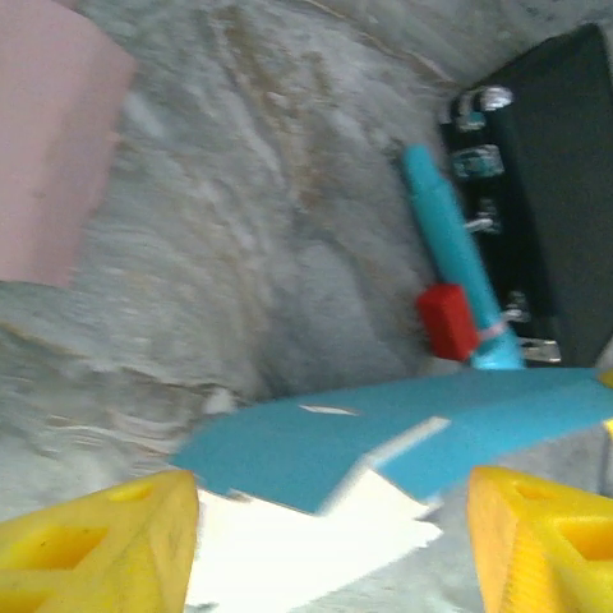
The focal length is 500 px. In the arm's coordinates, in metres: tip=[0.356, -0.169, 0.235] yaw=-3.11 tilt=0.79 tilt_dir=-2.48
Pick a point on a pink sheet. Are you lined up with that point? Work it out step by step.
Pink sheet: at (4, 142)
Going straight down, the gripper lands at: (69, 367)
Error right in the image ≈ -0.031 m
Error up in the image ≈ 0.108 m
Image right, in the arm's axes = (cos(yaw), sin(yaw)) = (cos(-3.11), sin(-3.11)) = (-1.000, -0.032)
Image up, in the arm's axes = (-sin(yaw), cos(yaw)) = (0.032, -1.000)
Move = error right × image right + error up × image up = -0.031 × (-1.000, -0.032) + 0.108 × (0.032, -1.000) = (0.034, -0.107) m
New position = tip + move = (0.356, -0.169) + (0.034, -0.107) = (0.390, -0.276) m
Length of the move = √(0.034² + (-0.107)²) = 0.112 m
Lined up (within 0.02 m)? 0.112 ≥ 0.02, so no
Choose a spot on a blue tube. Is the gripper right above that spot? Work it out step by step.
Blue tube: at (445, 256)
Going straight down, the gripper lands at: (69, 367)
Error right in the image ≈ 0.282 m
Error up in the image ≈ 0.072 m
Image right, in the arm's axes = (cos(yaw), sin(yaw)) = (cos(-3.11), sin(-3.11)) = (-1.000, -0.032)
Image up, in the arm's axes = (-sin(yaw), cos(yaw)) = (0.032, -1.000)
Move = error right × image right + error up × image up = 0.282 × (-1.000, -0.032) + 0.072 × (0.032, -1.000) = (-0.280, -0.081) m
New position = tip + move = (0.356, -0.169) + (-0.280, -0.081) = (0.076, -0.250) m
Length of the move = √((-0.280)² + (-0.081)²) = 0.291 m
Lined up (within 0.02 m)? 0.291 ≥ 0.02, so no
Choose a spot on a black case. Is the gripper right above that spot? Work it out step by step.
Black case: at (560, 179)
Going straight down, the gripper lands at: (69, 367)
Error right in the image ≈ 0.377 m
Error up in the image ≈ 0.141 m
Image right, in the arm's axes = (cos(yaw), sin(yaw)) = (cos(-3.11), sin(-3.11)) = (-1.000, -0.032)
Image up, in the arm's axes = (-sin(yaw), cos(yaw)) = (0.032, -1.000)
Move = error right × image right + error up × image up = 0.377 × (-1.000, -0.032) + 0.141 × (0.032, -1.000) = (-0.372, -0.153) m
New position = tip + move = (0.356, -0.169) + (-0.372, -0.153) = (-0.016, -0.322) m
Length of the move = √((-0.372)² + (-0.153)²) = 0.402 m
Lined up (within 0.02 m)? 0.402 ≥ 0.02, so no
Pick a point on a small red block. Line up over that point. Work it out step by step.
Small red block: at (447, 321)
Going straight down, the gripper lands at: (69, 367)
Error right in the image ≈ 0.276 m
Error up in the image ≈ 0.018 m
Image right, in the arm's axes = (cos(yaw), sin(yaw)) = (cos(-3.11), sin(-3.11)) = (-1.000, -0.032)
Image up, in the arm's axes = (-sin(yaw), cos(yaw)) = (0.032, -1.000)
Move = error right × image right + error up × image up = 0.276 × (-1.000, -0.032) + 0.018 × (0.032, -1.000) = (-0.275, -0.027) m
New position = tip + move = (0.356, -0.169) + (-0.275, -0.027) = (0.081, -0.196) m
Length of the move = √((-0.275)² + (-0.027)²) = 0.276 m
Lined up before moving (within 0.02 m)? 0.276 ≥ 0.02, so no
